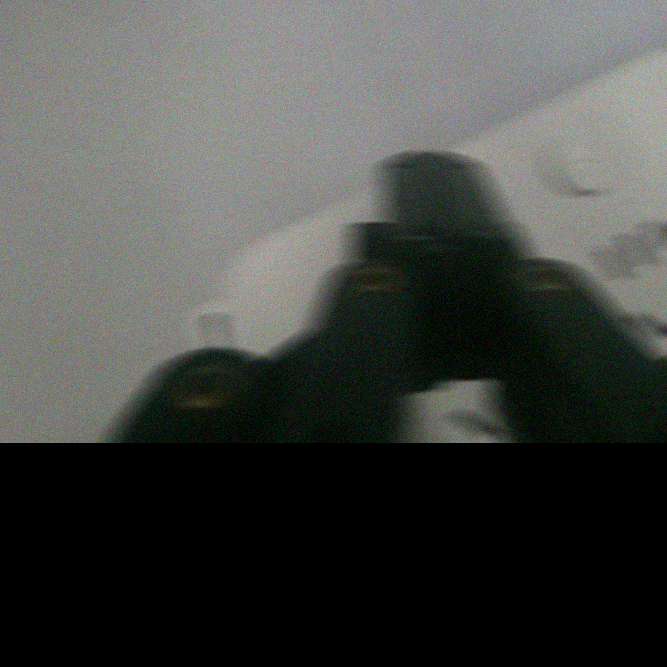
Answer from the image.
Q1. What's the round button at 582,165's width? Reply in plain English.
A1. Best guess: 1.4 centimetres.

